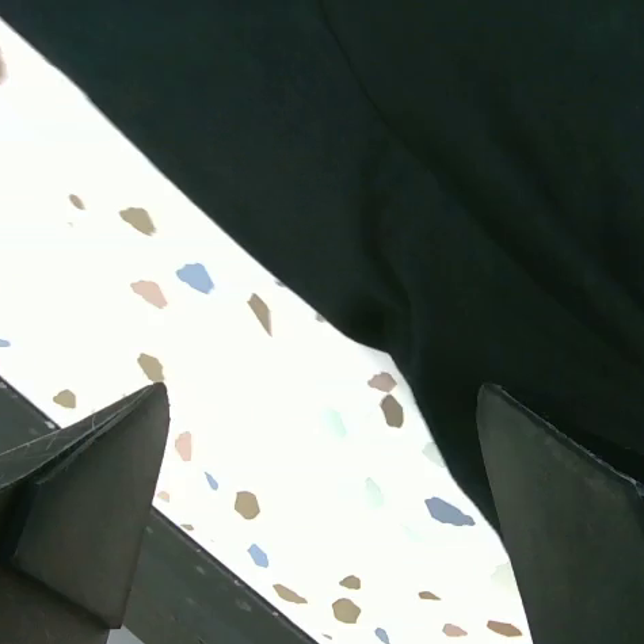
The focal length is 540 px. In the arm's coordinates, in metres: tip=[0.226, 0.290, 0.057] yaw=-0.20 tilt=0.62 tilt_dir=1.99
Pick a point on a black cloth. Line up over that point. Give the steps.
Black cloth: at (500, 186)
Going straight down, the gripper lands at: (372, 341)
Gap right in the picture: about 0.038 m
Gap up in the picture: about 0.056 m
Picture right, in the arm's axes = (cos(yaw), sin(yaw)) = (cos(-0.20), sin(-0.20)) = (0.980, -0.199)
Picture up, in the arm's axes = (-sin(yaw), cos(yaw)) = (0.199, 0.980)
Move = gap right * picture right + gap up * picture up = 0.038 * (0.980, -0.199) + 0.056 * (0.199, 0.980) = (0.048, 0.047) m
Goal = tip + move = (0.226, 0.290) + (0.048, 0.047) = (0.274, 0.337) m
Length of the move = sqrt(0.048^2 + 0.047^2) = 0.067 m
Lined up before the move (within 0.02 m)? 0.067 >= 0.02, so no
